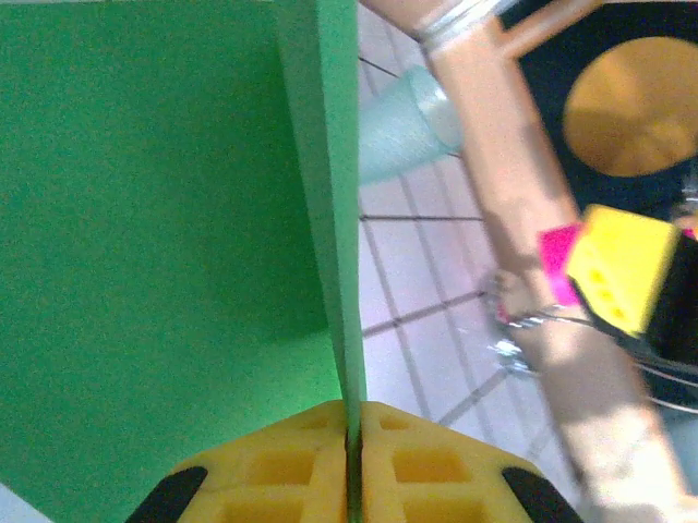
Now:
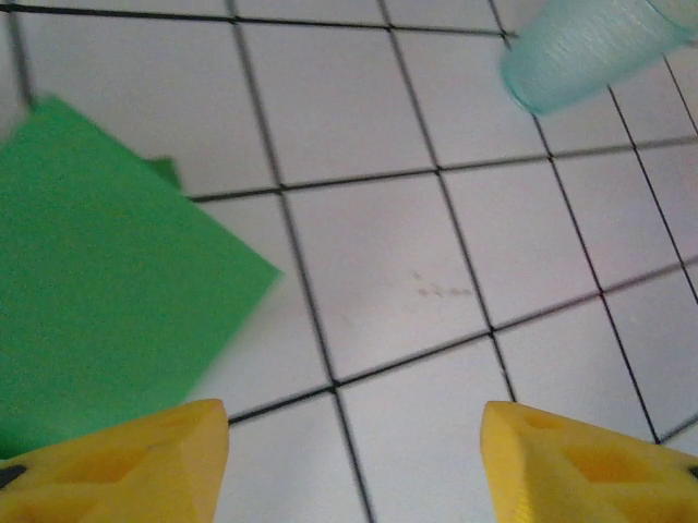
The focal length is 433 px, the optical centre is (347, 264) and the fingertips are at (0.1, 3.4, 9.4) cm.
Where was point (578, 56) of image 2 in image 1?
[385, 150]
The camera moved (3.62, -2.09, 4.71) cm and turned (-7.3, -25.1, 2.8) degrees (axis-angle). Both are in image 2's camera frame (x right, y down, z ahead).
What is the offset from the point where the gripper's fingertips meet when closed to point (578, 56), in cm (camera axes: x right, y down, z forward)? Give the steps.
Match in image 1: (385, 150)
Lens distortion: small, but the parallax is too slight for a reliable depth
Estimated depth: about 24.8 cm
Right of the camera: about 13.4 cm
Down from the camera: about -12.1 cm
Offset = (right, down, depth) - fingertips = (13.4, -12.1, 24.8) - (0.1, 3.4, 9.4) = (13.3, -15.5, 15.4) cm
Between the fingers? no
